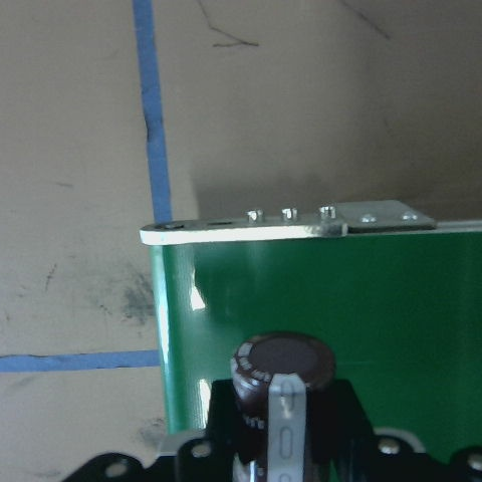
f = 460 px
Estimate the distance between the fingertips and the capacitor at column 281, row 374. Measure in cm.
I'd put it at 2.8cm.
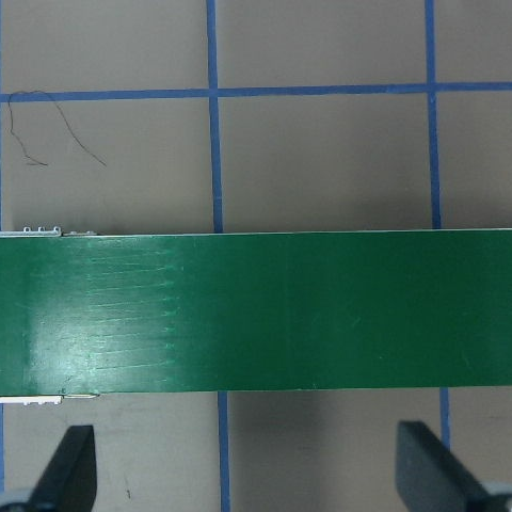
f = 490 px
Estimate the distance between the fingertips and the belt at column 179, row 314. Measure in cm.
I'd put it at 31.1cm.
